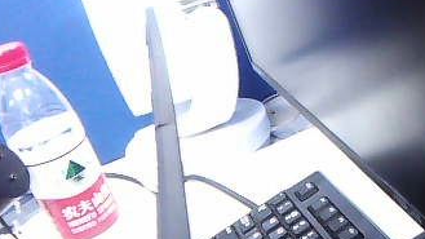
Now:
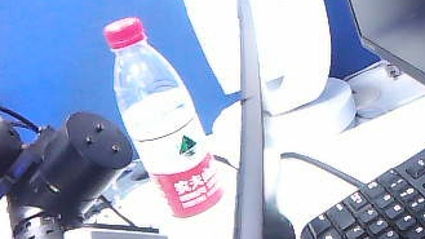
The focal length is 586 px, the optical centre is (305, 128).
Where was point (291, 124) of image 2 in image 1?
[203, 145]
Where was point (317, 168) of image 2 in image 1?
[217, 191]
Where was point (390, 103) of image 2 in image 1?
[302, 125]
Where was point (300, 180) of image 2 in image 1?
[199, 203]
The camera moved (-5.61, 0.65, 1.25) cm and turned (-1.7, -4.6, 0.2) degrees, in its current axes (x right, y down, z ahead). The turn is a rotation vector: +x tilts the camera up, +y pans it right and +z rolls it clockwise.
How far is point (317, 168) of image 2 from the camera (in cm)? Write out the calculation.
Same point in image 1: (217, 191)
Lens distortion: small
Without the rotation = (217, 191) rotated by (1.7, 4.6, -0.2) degrees = (265, 173)
Disparity in x = 265 − 317 = -52 px
Pixels from centre = 265 − 305 = -40 px
Depth = (focal length × move right − pixels from centre × move ahead) ÷ disparity = (586 × (-5.61) − (-40) × 1.25) ÷ (-52) = (-3287.46 − (-50)) ÷ (-52) = -3237.46 ÷ (-52) = 62.3 cm
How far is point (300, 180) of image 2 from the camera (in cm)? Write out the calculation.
Same point in image 1: (199, 203)
Lens distortion: small
Without the rotation = (199, 203) rotated by (1.7, 4.6, -0.2) degrees = (247, 185)
Disparity in x = 247 − 300 = -53 px
Pixels from centre = 247 − 305 = -58 px
Depth = (focal length × move right − pixels from centre × move ahead) ÷ disparity = (586 × (-5.61) − (-58) × 1.25) ÷ (-53) = (-3287.46 − (-72.5)) ÷ (-53) = -3214.96 ÷ (-53) = 60.7 cm
